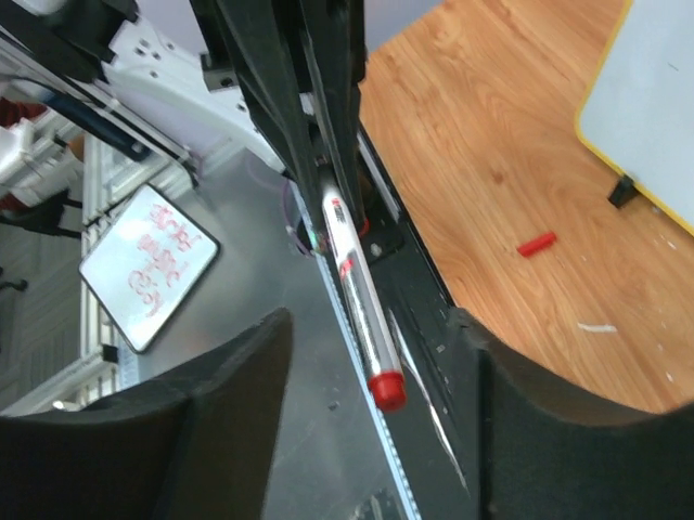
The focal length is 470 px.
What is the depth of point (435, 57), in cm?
68.3
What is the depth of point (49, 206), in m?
1.668
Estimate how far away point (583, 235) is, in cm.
48.2
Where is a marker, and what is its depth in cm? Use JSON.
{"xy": [368, 320], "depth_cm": 14.1}
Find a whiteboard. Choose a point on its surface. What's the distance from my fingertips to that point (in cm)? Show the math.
Where the fingertips would meet: at (369, 318), depth: about 14.9 cm
Whiteboard: at (151, 257), depth: about 78.4 cm
Forward = object depth - fingertip depth = 78.4 - 14.9 = 63.5 cm
Right of the fingertips: about -39.5 cm
Down from the fingertips: about -2.0 cm
Total distance = sqrt(forward^2 + right^2 + down^2) = sqrt(63.5^2 + (-39.5)^2 + (-2.0)^2) = 74.8 cm
